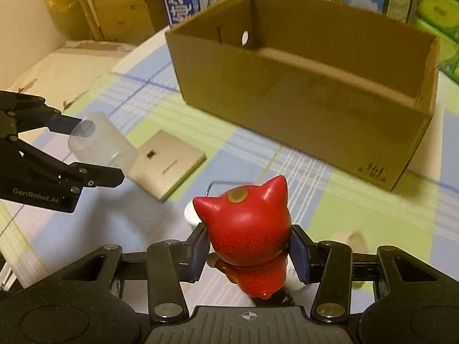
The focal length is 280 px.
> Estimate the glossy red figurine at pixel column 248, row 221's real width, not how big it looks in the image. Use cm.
roughly 3.5 cm
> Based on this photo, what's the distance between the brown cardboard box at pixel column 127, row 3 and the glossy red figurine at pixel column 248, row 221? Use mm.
Estimated: 1333 mm.
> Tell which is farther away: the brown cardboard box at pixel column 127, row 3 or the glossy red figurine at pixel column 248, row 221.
The brown cardboard box is the farther one.
